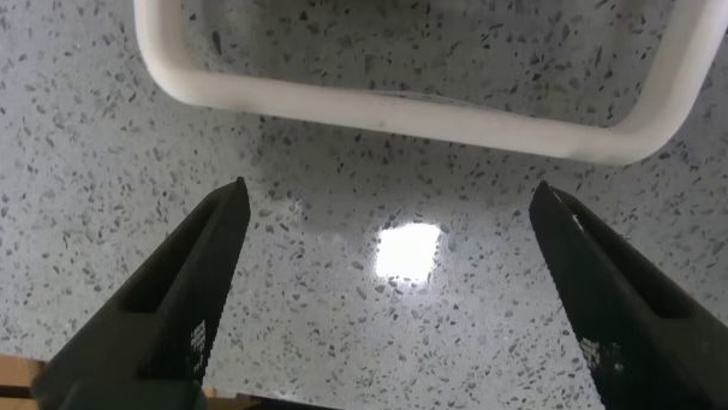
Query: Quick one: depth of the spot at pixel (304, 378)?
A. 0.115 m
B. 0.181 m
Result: B
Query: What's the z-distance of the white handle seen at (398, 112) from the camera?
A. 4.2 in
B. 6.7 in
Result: A
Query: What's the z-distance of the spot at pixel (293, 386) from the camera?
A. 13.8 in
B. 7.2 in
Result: B
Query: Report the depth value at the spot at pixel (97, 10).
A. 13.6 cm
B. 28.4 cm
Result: A
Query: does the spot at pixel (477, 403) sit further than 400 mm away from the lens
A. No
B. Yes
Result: A
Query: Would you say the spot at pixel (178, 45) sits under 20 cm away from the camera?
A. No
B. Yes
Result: B
